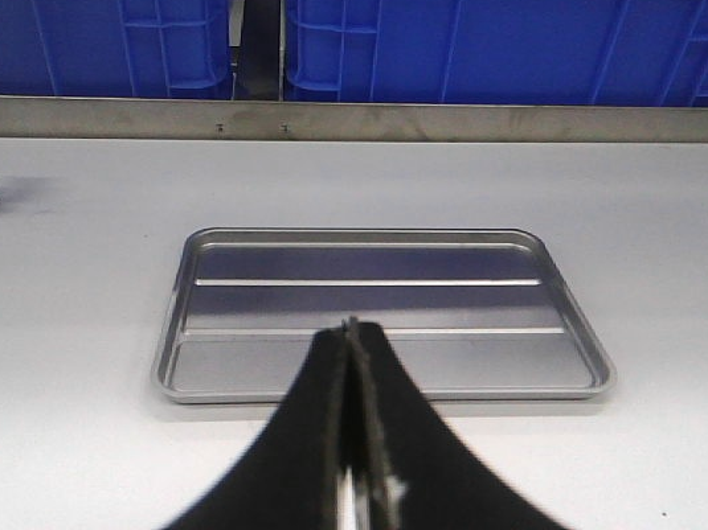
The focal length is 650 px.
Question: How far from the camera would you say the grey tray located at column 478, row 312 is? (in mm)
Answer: The grey tray sits about 386 mm away.

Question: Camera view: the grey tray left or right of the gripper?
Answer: Hmm, right.

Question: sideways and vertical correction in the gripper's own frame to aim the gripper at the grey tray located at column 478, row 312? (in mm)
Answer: It's 79 mm to the right and 128 mm down in the gripper's frame.

